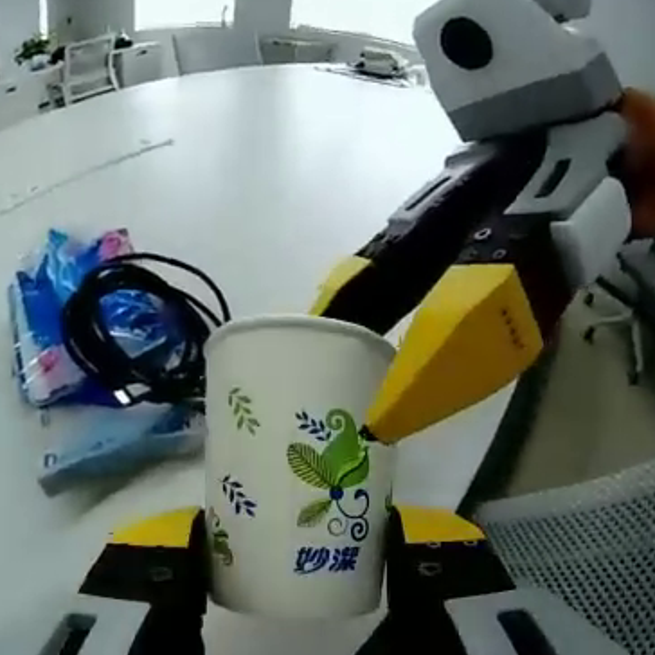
### Give me the width of the paper cup, please.
(A) 1.3 cm
(B) 5.0 cm
(C) 2.5 cm
(D) 0.6 cm
(B) 5.0 cm

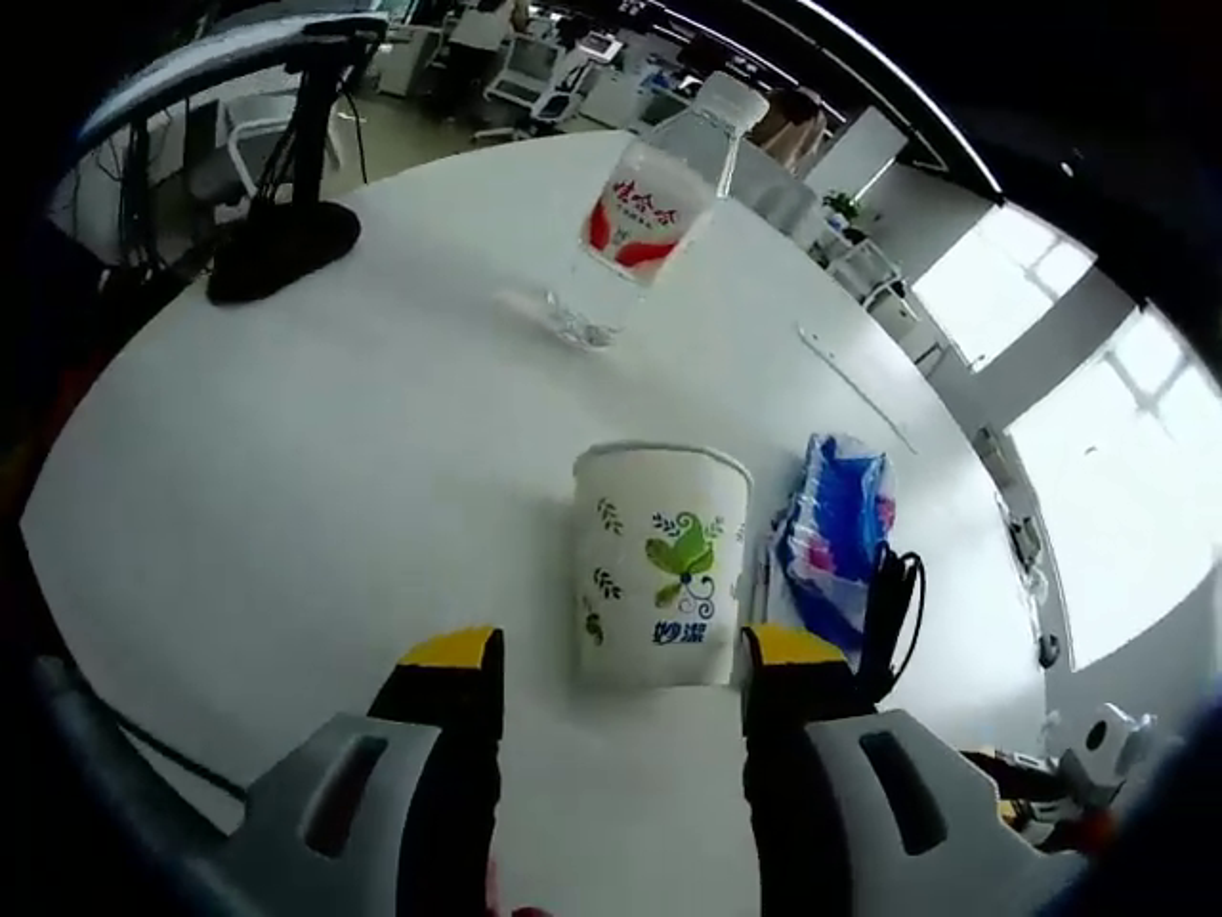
### Give me the width of the white paper cup, please.
(A) 2.4 cm
(B) 3.7 cm
(C) 5.7 cm
(C) 5.7 cm

